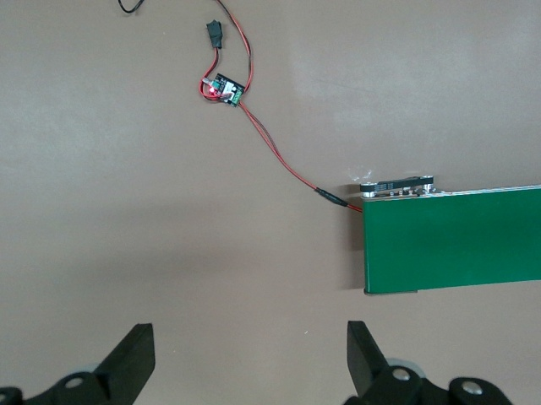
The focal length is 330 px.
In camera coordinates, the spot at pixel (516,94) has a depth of 526 mm.
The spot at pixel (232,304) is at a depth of 595 mm.
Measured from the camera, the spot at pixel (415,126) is 535 mm away.
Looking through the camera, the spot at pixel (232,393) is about 630 mm away.
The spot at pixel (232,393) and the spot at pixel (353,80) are 611 mm apart.
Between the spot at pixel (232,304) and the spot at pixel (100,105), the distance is 405 mm.
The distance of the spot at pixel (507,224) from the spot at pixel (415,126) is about 206 mm.
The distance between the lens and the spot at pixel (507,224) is 493 mm.
